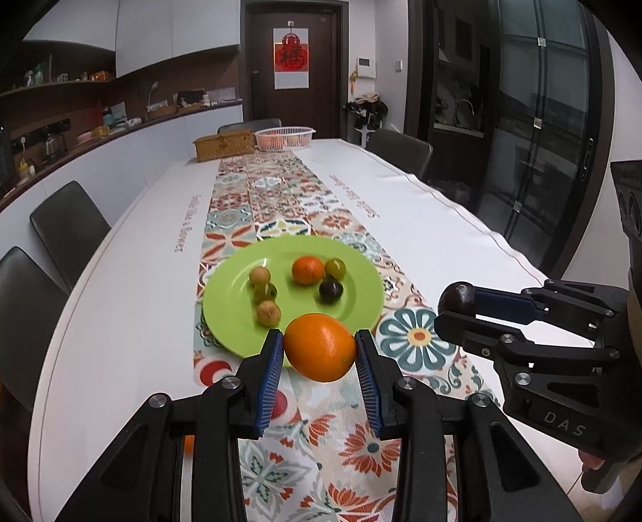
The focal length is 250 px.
**For this photo, is the green fruit @ <335, 267> or the wicker box @ <224, 145> closer to the camera? Tell me briefly.**
Going with the green fruit.

**Looking at this photo, is the dark plum @ <330, 289> or the patterned runner @ <280, 198> farther from where the picture was taken? Tell me briefly.**
Looks like the patterned runner.

**Camera-to-green plate @ <235, 318> range? (in centimeters) Tell me briefly.**
Approximately 26.7 cm.

**nearer the camera? the long white table @ <423, 224> or pixel <456, 88>
Tell me briefly.**
The long white table @ <423, 224> is closest.

**For this image, determine the depth of pixel <379, 429>. (in centimeters) Tell me briefly.**
About 6.4 cm from the camera.

**For pixel <257, 70> and pixel <149, 112>, whose distance to the camera is larger? Tell me briefly.**
Pixel <257, 70> is deeper.

